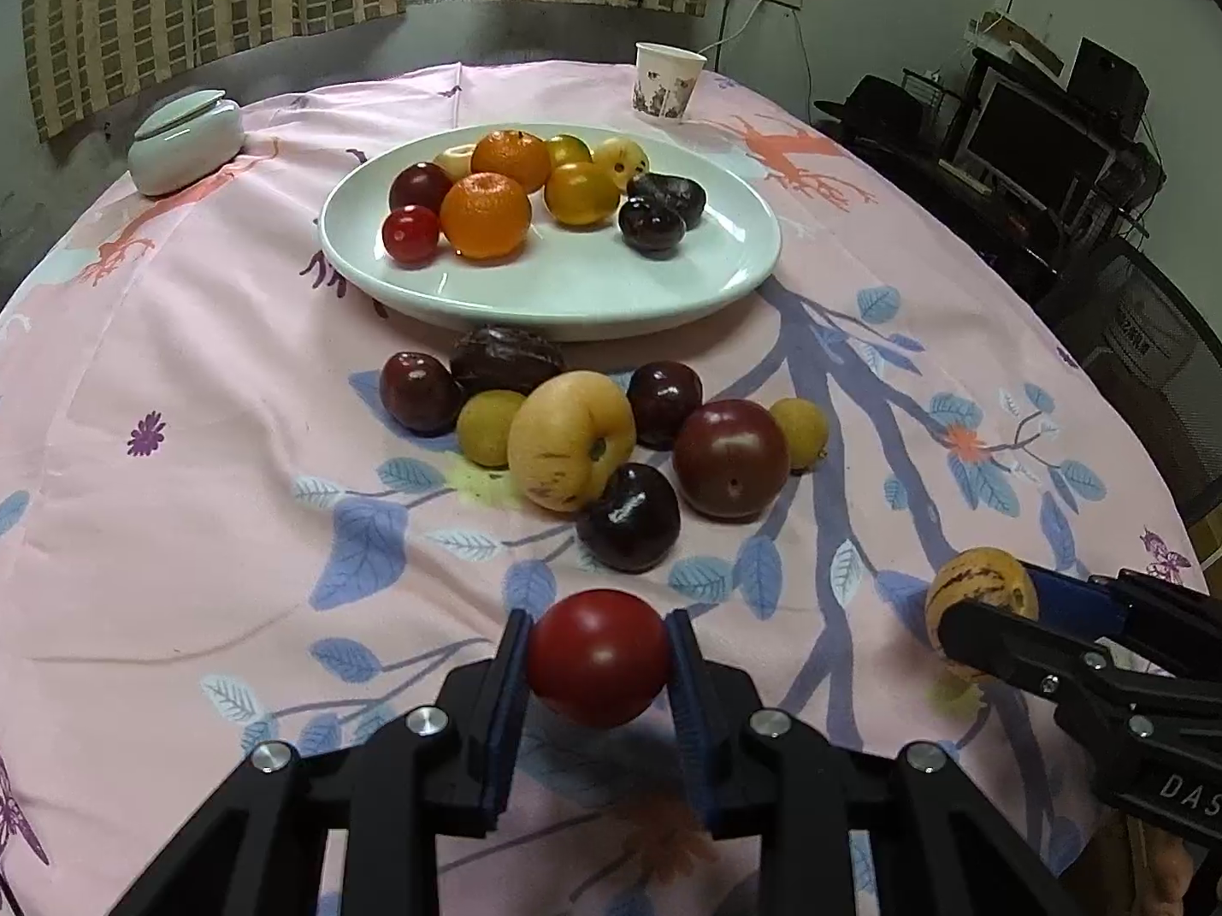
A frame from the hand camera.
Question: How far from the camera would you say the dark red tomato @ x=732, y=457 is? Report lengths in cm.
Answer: Approx. 16.2 cm

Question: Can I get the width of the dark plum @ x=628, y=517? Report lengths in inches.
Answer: Approx. 1.3 in

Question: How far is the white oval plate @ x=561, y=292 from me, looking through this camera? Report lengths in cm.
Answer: Approx. 24.2 cm

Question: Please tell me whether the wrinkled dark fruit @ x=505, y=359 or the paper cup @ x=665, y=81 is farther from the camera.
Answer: The paper cup

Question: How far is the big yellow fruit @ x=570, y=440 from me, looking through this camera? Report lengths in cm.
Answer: Approx. 15.5 cm

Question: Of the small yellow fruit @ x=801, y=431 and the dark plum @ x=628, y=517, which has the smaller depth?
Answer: The dark plum

